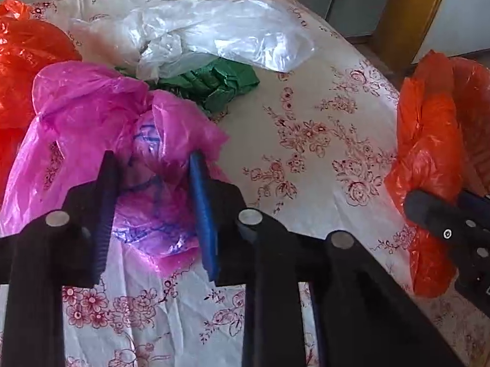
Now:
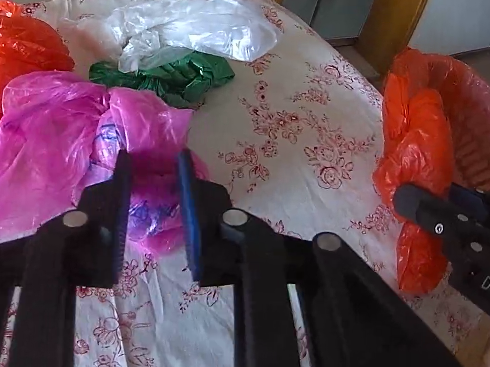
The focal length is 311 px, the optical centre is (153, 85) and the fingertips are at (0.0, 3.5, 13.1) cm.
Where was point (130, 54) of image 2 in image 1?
[149, 60]
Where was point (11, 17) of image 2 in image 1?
[18, 19]
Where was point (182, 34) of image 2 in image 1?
[206, 39]
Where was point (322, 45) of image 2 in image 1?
[348, 49]
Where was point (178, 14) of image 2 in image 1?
[202, 17]
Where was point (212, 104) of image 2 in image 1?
[236, 115]
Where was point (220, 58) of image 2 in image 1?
[247, 66]
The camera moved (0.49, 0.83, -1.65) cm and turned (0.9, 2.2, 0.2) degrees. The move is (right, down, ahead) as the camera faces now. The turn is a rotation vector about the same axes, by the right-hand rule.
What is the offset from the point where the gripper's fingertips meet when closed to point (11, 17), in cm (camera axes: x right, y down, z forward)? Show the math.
In image 1: (18, 19)
Lens distortion: too large to triangulate
Estimated depth ≈ 17.5 cm
Right of the camera ≈ -8.8 cm
Down from the camera ≈ -4.2 cm
From the fingertips = (right, down, depth) − fingertips = (-8.8, -4.2, 17.5) − (0.0, 3.5, 13.1) = (-8.8, -7.7, 4.4) cm
Between the fingers? no
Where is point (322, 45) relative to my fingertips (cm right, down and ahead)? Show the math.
In image 1: (348, 49)
Lens distortion: too large to triangulate
Estimated depth ≈ 26.3 cm
Right of the camera ≈ 16.2 cm
Down from the camera ≈ -3.8 cm
From the fingertips = (right, down, depth) − fingertips = (16.2, -3.8, 26.3) − (0.0, 3.5, 13.1) = (16.2, -7.3, 13.2) cm
Between the fingers? no
